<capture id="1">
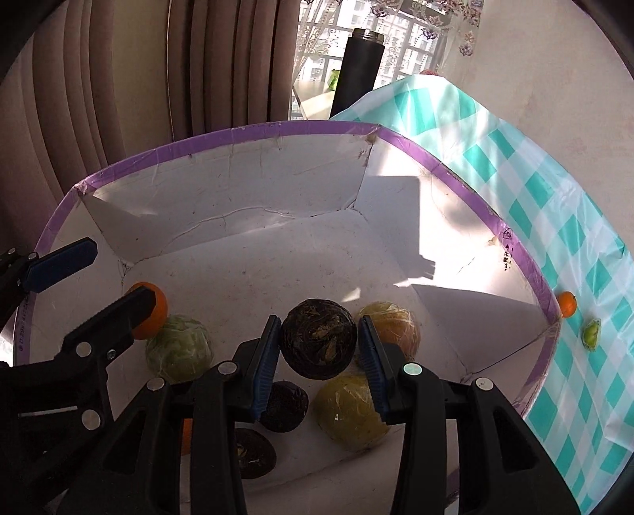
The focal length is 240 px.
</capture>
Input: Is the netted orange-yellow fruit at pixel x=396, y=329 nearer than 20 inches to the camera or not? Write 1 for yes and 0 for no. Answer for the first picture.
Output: 1
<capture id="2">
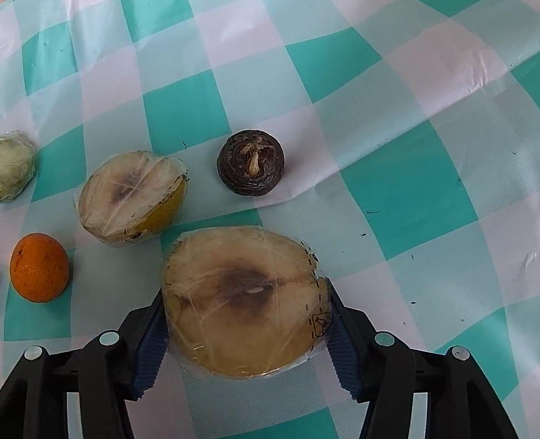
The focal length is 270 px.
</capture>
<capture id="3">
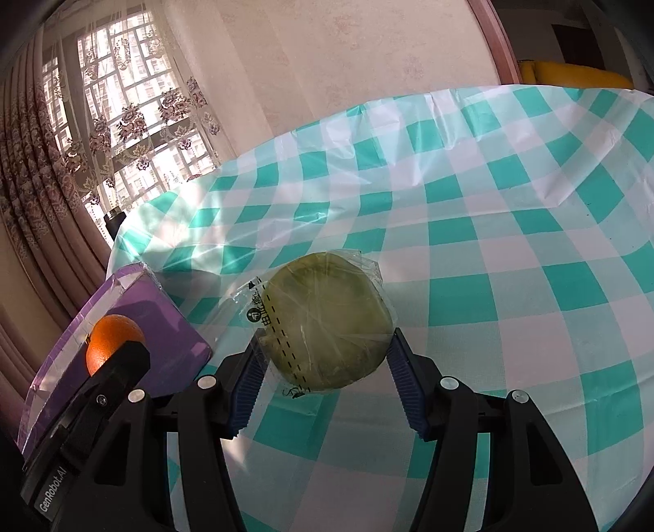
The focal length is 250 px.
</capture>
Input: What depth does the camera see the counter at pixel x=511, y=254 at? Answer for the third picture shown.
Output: about 7.9 inches
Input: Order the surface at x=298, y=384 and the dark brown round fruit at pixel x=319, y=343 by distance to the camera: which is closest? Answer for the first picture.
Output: the dark brown round fruit at pixel x=319, y=343
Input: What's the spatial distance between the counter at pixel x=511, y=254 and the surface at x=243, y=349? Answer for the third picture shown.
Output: about 11.4 inches
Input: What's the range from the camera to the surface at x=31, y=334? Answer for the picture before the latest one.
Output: about 3.8 inches
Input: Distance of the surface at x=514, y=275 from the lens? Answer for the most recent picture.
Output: about 7.1 inches
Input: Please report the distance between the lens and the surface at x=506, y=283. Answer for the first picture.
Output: about 5.9 inches
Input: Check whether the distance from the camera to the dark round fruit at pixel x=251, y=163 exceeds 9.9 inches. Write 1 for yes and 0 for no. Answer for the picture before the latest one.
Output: 0
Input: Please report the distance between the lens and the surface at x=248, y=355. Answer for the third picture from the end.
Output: about 3.5 inches
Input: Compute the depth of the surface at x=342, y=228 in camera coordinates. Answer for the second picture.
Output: about 5.8 inches
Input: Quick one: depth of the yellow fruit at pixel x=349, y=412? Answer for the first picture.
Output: about 5.5 inches
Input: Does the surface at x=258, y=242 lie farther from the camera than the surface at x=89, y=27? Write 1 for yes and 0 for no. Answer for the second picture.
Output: 0
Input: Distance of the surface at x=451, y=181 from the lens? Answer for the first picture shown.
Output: about 7.1 inches
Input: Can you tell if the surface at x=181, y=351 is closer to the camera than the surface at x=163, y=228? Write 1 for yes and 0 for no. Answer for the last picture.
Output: 1
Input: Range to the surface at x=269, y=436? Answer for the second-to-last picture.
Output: about 3.4 inches
